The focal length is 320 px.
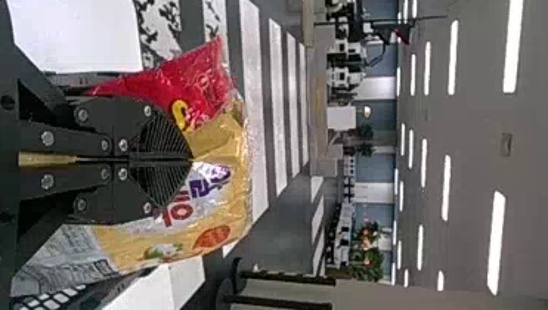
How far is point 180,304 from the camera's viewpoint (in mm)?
2015

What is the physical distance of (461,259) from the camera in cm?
496.8

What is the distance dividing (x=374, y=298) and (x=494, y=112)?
2787 millimetres

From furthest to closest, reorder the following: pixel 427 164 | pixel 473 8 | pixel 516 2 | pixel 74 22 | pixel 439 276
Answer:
pixel 427 164 → pixel 439 276 → pixel 473 8 → pixel 516 2 → pixel 74 22

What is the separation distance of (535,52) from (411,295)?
2.556 metres

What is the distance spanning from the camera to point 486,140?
4.061m

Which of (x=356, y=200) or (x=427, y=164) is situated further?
(x=356, y=200)

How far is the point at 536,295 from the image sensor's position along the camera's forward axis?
110.74 inches

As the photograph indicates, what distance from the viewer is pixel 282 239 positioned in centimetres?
451.9

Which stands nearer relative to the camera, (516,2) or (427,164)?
(516,2)

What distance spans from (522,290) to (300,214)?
3.392 meters

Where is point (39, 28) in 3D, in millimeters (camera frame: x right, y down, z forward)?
(-266, -143, 373)

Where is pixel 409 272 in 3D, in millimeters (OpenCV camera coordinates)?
(4219, 3653, 9687)

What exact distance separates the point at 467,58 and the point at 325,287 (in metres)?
4.201

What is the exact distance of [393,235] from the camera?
13220 mm

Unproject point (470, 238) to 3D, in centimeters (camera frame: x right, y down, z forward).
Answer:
(291.0, 123.9, 458.3)

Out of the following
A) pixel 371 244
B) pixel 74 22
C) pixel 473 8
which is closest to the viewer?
pixel 74 22

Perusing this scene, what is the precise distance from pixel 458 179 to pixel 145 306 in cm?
572.3

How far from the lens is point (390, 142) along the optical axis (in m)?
13.845

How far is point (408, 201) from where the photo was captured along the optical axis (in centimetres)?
1032.9

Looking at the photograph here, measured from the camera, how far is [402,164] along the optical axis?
1215.3 cm

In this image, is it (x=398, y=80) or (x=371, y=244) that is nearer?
(x=371, y=244)

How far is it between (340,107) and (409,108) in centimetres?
339.0
